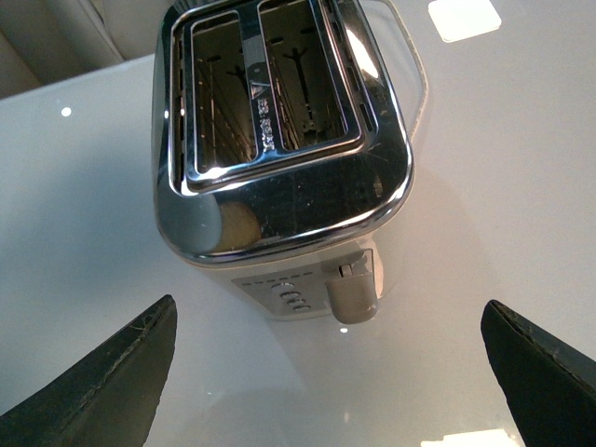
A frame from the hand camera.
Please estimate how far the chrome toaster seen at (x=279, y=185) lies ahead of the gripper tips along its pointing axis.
The chrome toaster seen at (x=279, y=185): 4.2 in.
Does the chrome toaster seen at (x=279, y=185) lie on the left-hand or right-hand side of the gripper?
I'm going with left.
